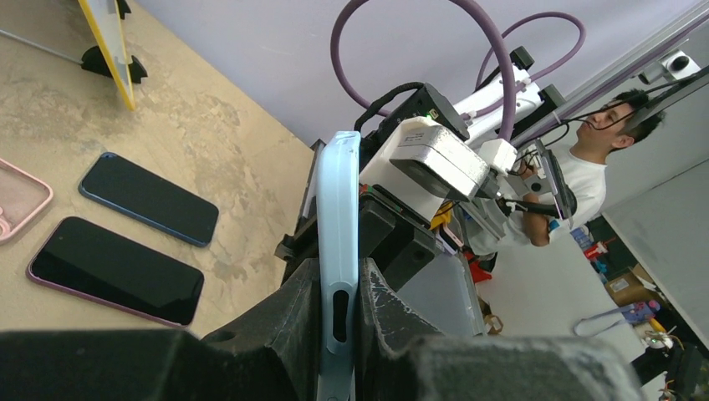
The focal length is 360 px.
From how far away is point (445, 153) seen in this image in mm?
188

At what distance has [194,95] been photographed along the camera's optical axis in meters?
0.599

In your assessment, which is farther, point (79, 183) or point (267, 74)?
point (267, 74)

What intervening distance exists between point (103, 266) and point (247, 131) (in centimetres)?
37.1

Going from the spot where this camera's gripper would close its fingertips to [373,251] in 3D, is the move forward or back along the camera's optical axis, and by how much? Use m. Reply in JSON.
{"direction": "forward", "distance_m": 0.086}

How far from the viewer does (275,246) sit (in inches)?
21.22

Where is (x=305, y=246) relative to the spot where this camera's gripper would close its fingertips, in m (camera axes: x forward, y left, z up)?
(0.109, 0.031, -0.006)

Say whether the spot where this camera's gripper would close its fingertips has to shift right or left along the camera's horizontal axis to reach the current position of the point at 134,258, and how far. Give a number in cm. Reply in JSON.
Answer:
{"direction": "left", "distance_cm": 22.2}

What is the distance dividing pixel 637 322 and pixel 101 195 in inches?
115.35

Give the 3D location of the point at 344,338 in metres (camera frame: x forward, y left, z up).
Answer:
(0.113, 0.005, -0.043)

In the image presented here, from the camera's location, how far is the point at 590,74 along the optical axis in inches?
27.92

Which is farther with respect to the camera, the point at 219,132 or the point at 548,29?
the point at 548,29

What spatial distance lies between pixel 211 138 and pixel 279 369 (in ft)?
1.874

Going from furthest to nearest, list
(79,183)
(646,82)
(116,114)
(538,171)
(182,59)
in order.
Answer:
(538,171)
(646,82)
(182,59)
(116,114)
(79,183)

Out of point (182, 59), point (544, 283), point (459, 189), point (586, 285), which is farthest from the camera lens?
point (544, 283)

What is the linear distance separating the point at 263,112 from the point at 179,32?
8.28 inches

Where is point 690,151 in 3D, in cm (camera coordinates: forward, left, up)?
(250.7, -232.9, 36.9)

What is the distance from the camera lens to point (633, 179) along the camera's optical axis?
8.732 ft

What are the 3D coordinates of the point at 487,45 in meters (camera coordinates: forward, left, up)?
(0.682, -0.245, 0.303)

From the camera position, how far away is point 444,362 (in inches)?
1.23

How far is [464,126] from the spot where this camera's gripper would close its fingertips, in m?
0.170

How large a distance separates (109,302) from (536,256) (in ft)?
10.656

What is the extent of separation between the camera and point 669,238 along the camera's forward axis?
253.2 centimetres

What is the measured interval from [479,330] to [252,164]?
2.231ft

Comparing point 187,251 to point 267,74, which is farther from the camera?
point 267,74

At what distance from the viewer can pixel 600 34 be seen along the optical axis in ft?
2.179

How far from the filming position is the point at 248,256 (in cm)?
49.0
